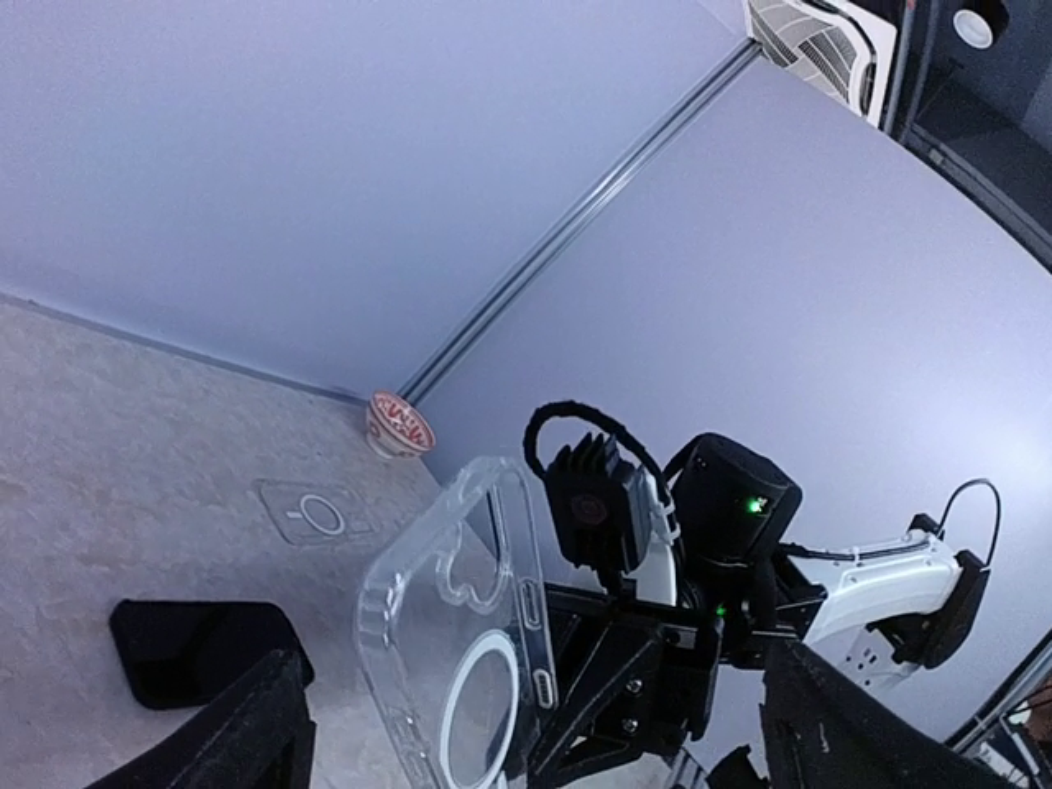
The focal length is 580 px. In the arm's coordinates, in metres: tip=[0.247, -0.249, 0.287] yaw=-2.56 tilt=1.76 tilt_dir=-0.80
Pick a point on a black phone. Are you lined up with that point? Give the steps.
Black phone: at (184, 653)
Going straight down, the gripper lands: below the image
Gap right in the image ≈ -0.059 m
Gap up in the image ≈ 0.187 m
Image right, in the arm's axes = (cos(yaw), sin(yaw)) = (cos(-2.56), sin(-2.56)) = (-0.836, -0.549)
Image up, in the arm's axes = (-sin(yaw), cos(yaw)) = (0.549, -0.836)
Move = gap right * image right + gap up * image up = -0.059 * (-0.836, -0.549) + 0.187 * (0.549, -0.836) = (0.152, -0.124) m
New position = tip + move = (0.247, -0.249) + (0.152, -0.124) = (0.399, -0.373) m
Distance to move = sqrt(0.152^2 + (-0.124)^2) = 0.196 m
Lined up (within 0.02 m)? 0.196 >= 0.02, so no
